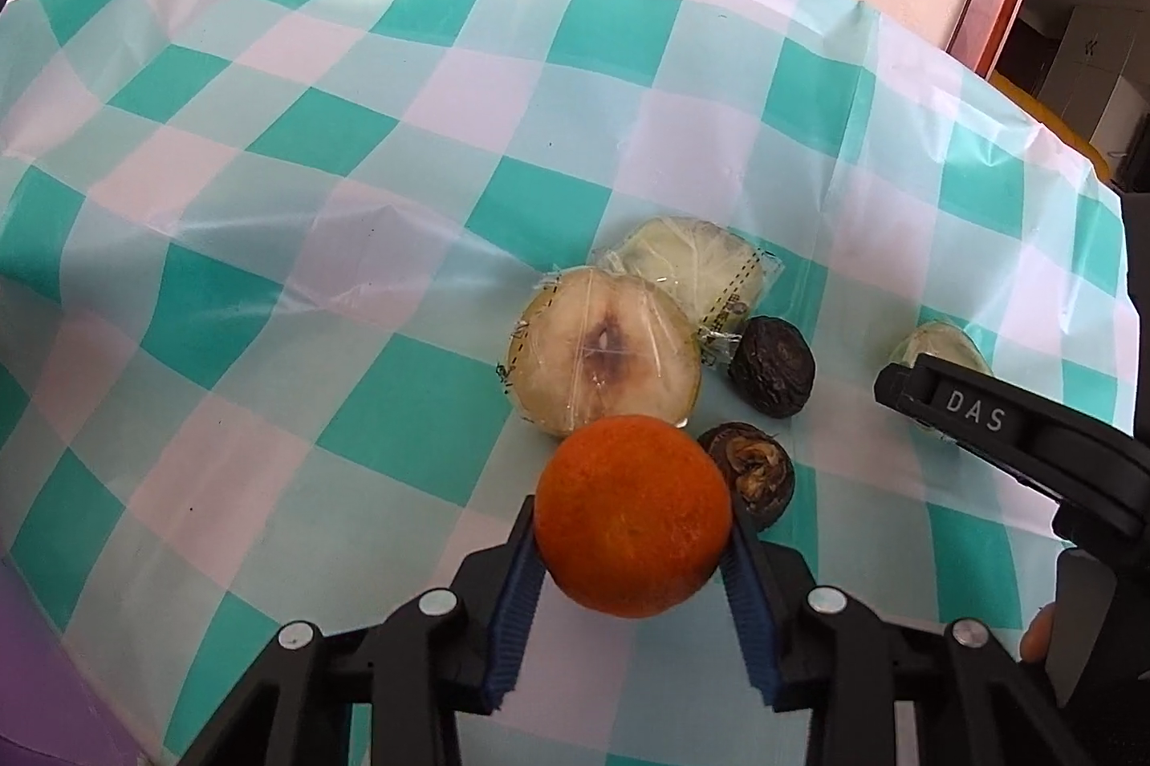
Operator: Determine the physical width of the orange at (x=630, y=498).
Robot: 3.9 cm
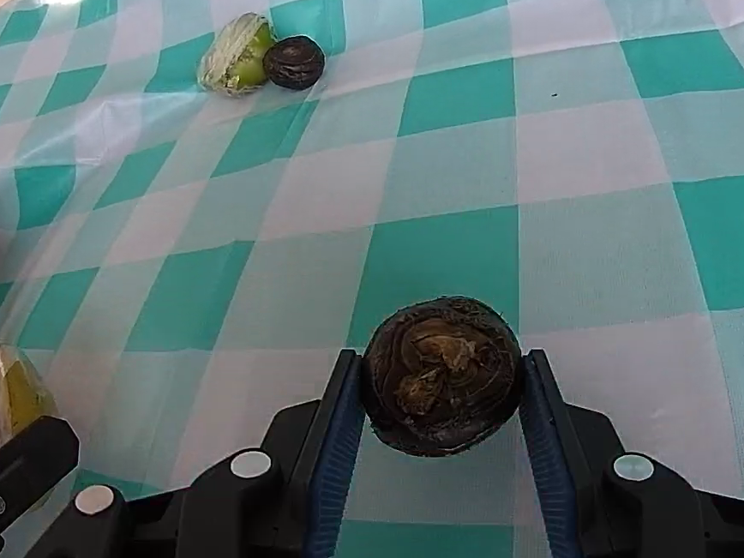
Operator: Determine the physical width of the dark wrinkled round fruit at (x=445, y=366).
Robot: 3.5 cm
